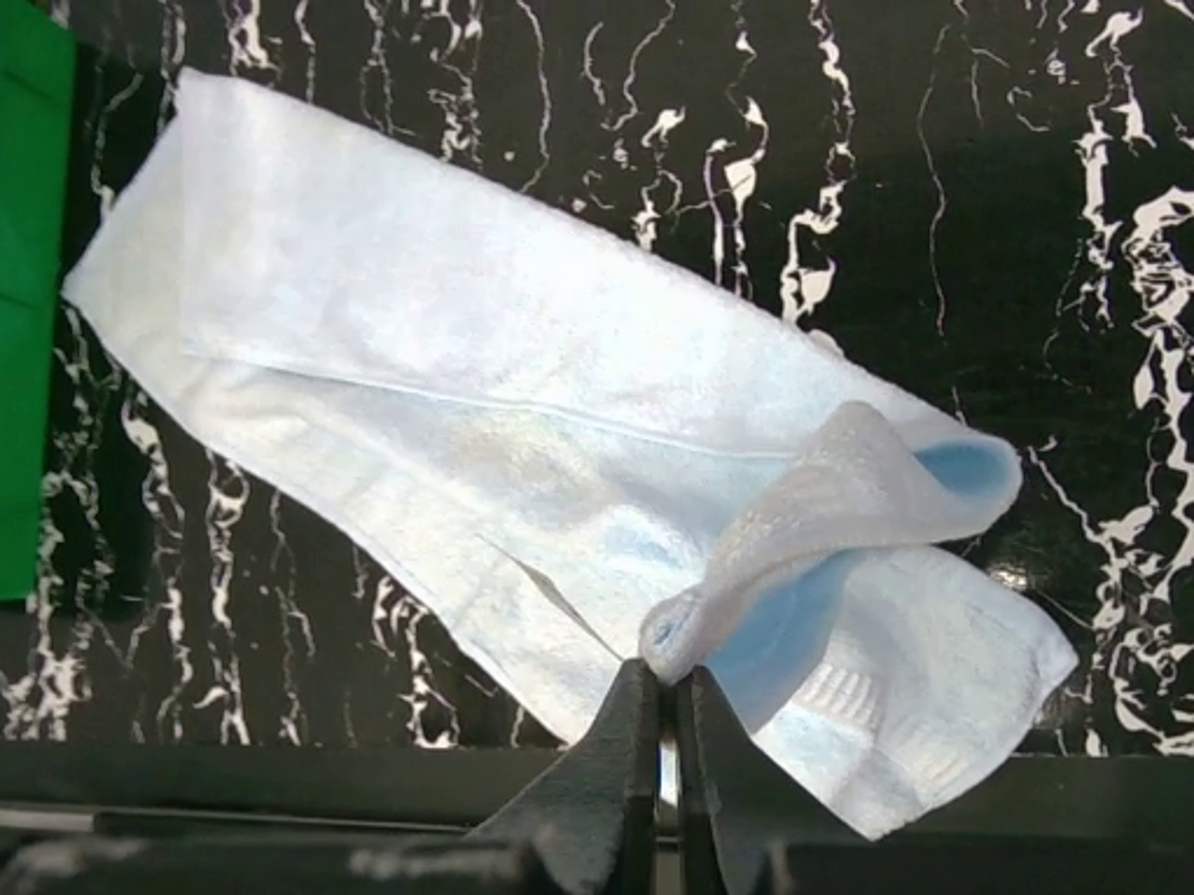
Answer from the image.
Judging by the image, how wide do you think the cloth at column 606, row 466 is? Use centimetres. 20.3 centimetres
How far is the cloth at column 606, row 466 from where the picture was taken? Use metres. 0.421 metres
